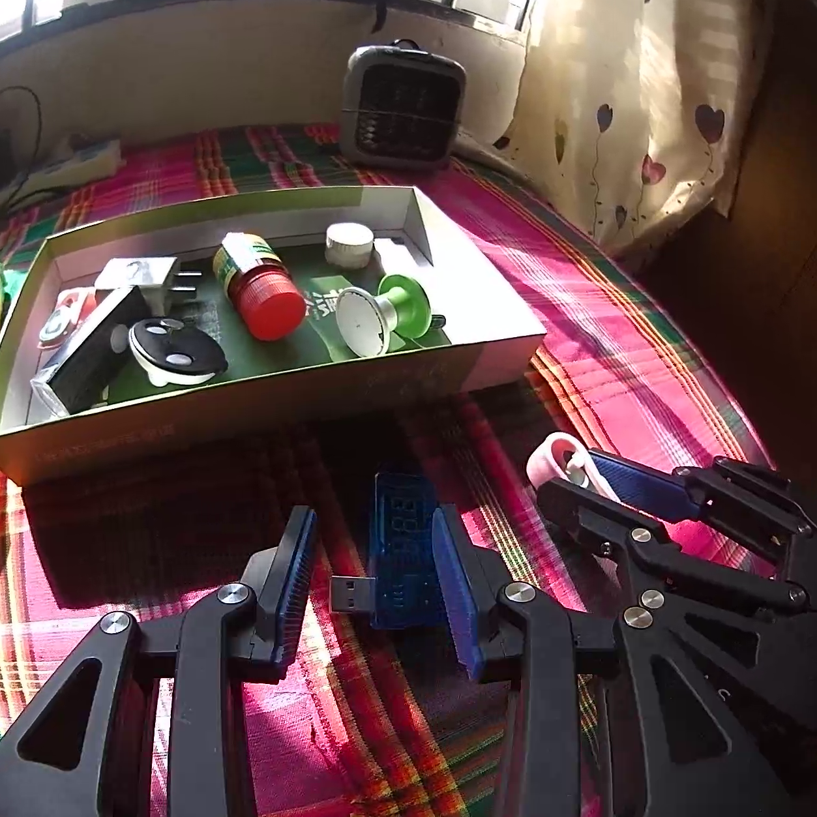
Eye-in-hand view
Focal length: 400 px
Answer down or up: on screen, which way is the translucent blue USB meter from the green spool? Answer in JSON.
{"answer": "down"}
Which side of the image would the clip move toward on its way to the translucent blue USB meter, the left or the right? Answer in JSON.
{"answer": "left"}
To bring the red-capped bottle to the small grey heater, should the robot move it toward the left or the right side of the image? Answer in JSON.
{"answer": "right"}
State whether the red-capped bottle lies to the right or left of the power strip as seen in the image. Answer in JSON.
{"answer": "right"}
